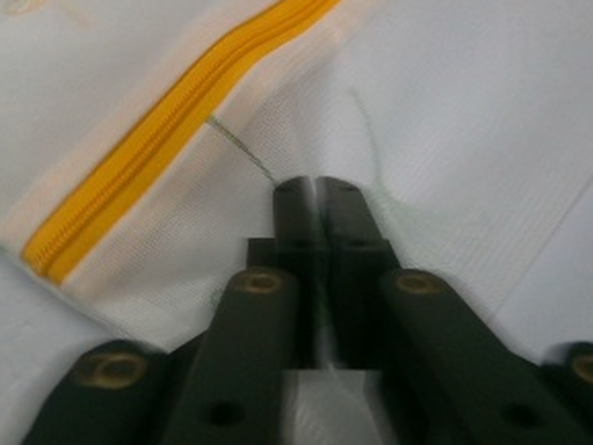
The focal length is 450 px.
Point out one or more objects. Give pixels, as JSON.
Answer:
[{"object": "zipper", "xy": [187, 95]}]

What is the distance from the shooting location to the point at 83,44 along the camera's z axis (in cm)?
11.6

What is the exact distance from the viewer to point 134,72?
0.116 meters

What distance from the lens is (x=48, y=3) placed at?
12.4 centimetres

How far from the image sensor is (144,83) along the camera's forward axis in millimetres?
116

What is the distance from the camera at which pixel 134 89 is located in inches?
4.52

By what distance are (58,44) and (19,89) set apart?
0.053ft

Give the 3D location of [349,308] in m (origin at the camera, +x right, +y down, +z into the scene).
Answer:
(0.010, 0.016, 0.083)

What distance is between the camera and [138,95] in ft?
0.375

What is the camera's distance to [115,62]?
11.6 cm

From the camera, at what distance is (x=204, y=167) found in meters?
0.109

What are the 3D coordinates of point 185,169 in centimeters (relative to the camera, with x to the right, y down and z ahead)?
(-2.7, -1.3, 10.8)
